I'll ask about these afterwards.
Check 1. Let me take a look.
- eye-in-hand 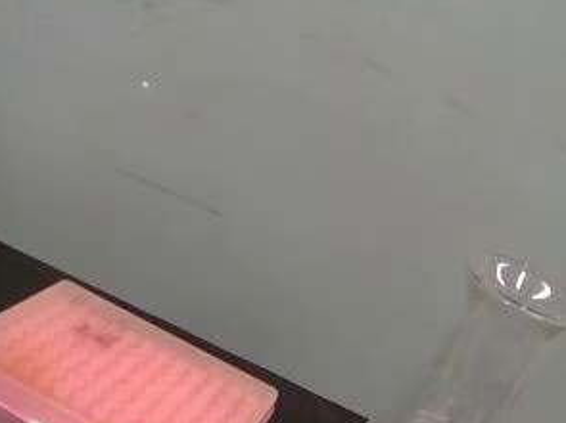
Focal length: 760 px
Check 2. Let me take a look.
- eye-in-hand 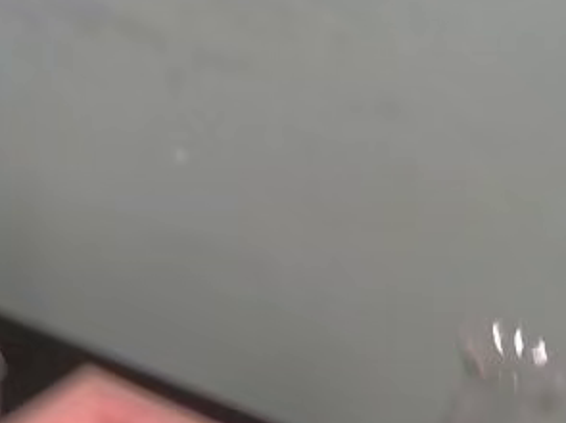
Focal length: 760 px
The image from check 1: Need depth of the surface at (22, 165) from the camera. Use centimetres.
76.0 centimeters
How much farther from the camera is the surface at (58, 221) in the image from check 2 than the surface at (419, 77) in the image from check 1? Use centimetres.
15.5 centimeters
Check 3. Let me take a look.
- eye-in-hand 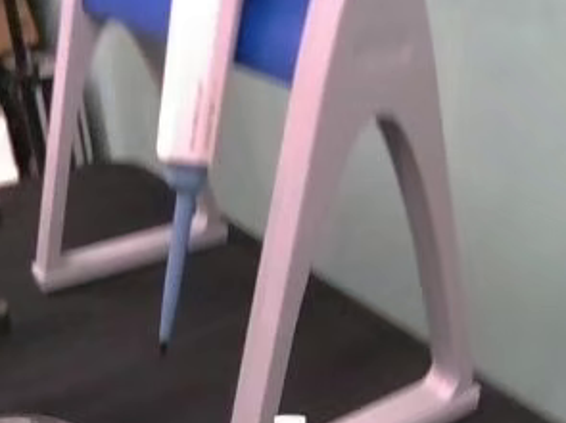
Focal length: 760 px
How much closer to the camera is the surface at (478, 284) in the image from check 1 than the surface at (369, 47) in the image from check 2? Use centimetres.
37.9 centimeters
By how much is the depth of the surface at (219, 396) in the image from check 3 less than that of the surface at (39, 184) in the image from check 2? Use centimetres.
33.3 centimeters
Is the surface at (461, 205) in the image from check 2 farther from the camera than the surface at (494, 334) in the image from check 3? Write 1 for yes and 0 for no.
0
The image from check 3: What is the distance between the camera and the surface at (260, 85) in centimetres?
106.4 centimeters
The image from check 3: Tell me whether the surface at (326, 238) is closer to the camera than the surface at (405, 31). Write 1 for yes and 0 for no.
0
